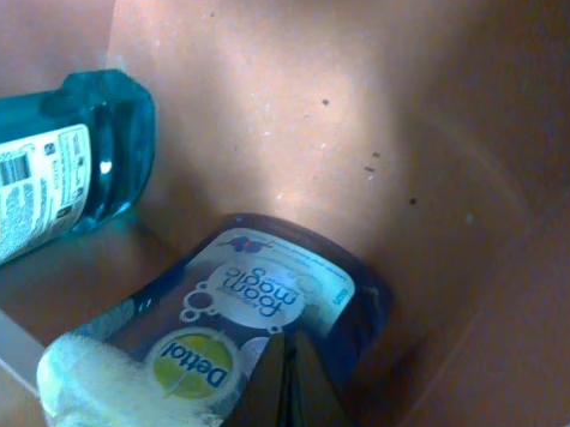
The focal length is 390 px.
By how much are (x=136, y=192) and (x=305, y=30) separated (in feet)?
0.368

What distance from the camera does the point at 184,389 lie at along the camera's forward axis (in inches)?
3.65

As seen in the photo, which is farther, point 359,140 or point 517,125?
point 359,140

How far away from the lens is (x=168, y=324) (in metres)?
0.109

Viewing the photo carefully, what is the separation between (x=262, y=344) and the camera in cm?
10.6

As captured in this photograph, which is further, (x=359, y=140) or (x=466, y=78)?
(x=359, y=140)

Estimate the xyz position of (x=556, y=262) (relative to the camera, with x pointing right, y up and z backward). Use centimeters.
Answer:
(7.8, -1.4, -10.9)

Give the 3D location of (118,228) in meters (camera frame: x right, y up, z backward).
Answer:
(-0.086, -0.008, -0.203)

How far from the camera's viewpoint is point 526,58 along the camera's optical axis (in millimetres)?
110

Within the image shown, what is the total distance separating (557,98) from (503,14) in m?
0.029

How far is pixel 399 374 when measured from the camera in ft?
0.555

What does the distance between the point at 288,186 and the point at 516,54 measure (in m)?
0.092

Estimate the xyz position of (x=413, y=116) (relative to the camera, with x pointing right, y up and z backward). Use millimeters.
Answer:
(44, 33, -131)

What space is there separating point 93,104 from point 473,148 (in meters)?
0.140

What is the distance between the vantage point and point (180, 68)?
0.546 feet

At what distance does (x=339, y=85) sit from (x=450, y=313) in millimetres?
98

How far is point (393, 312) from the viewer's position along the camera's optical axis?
0.165 m

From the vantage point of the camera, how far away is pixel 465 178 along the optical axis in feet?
0.430

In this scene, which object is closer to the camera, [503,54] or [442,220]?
[503,54]

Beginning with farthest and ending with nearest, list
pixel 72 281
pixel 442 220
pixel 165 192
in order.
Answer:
pixel 165 192
pixel 72 281
pixel 442 220

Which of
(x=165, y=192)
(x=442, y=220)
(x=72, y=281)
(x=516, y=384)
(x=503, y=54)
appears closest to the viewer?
(x=516, y=384)

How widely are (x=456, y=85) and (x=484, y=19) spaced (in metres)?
0.019

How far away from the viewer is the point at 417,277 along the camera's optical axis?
154 mm
